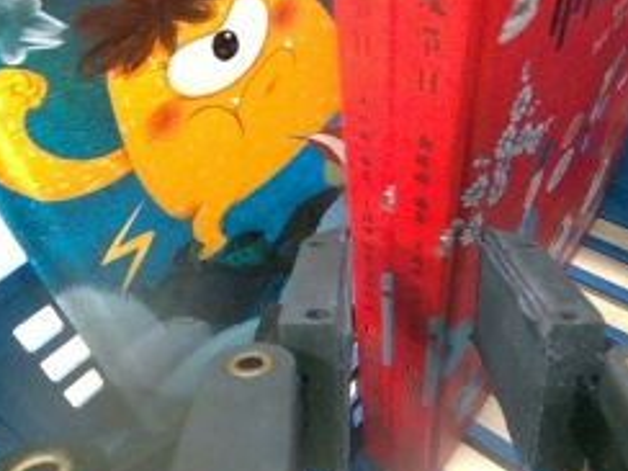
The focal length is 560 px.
- distance camera pixel <382, 227>
a: 3.7 inches
b: 7.2 inches
- a
- What is the Euclidean distance between pixel <166, 377> and pixel <11, 359>?
a: 1.9 inches
b: 1.0 inches
c: 0.5 inches
d: 0.3 inches
- a
- From pixel <382, 227>, how far is pixel <482, 37>?
a: 2.9 inches
b: 1.5 inches
- b
- Straight-line distance, pixel <353, 70> to pixel <29, 253>?
a: 15.9 inches
b: 8.4 inches
c: 4.5 inches
- c
- I'm trying to tell which is farther from the camera, pixel <29, 253> or pixel <166, 377>.
a: pixel <29, 253>
b: pixel <166, 377>
- b
- Going by depth from the camera, is pixel <443, 464> the nearer one relative to pixel <353, 70>?
a: No
b: Yes
- a
